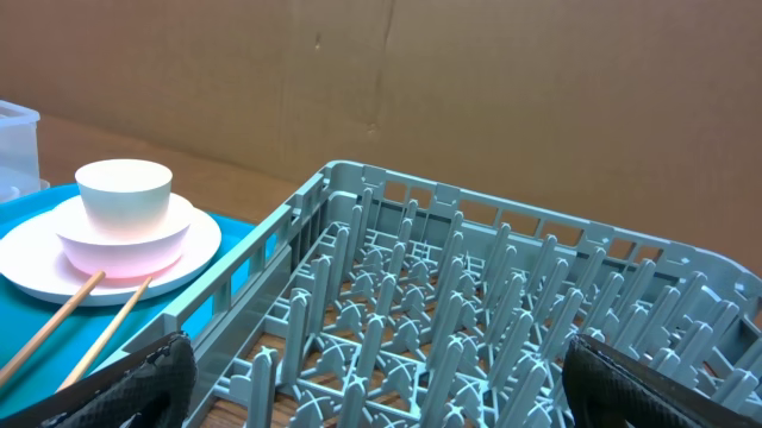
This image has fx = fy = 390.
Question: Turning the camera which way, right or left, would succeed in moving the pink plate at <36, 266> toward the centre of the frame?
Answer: Left.

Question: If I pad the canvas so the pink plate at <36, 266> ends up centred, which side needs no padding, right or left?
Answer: Right.

